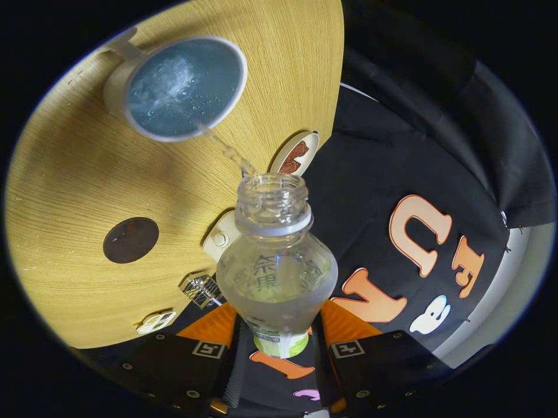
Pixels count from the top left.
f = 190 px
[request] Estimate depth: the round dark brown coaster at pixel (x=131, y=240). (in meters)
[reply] 0.23 m
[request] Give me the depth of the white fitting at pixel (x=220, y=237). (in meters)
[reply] 0.37 m
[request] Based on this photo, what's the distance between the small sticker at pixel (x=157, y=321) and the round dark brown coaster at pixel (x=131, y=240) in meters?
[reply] 0.51 m
